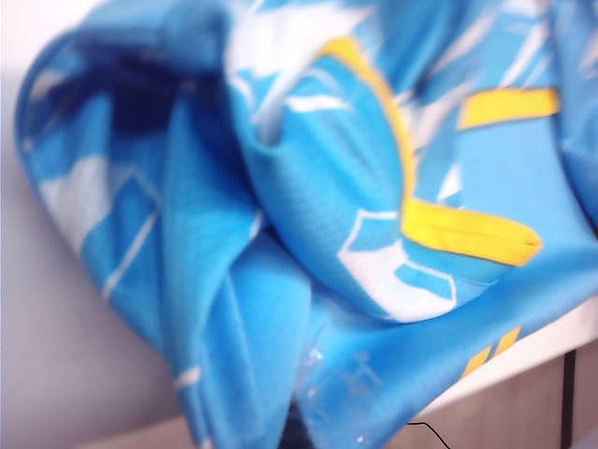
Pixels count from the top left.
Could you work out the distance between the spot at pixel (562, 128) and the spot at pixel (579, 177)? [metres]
0.033

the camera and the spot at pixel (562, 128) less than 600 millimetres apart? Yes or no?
yes

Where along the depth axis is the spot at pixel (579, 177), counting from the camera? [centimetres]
27.1

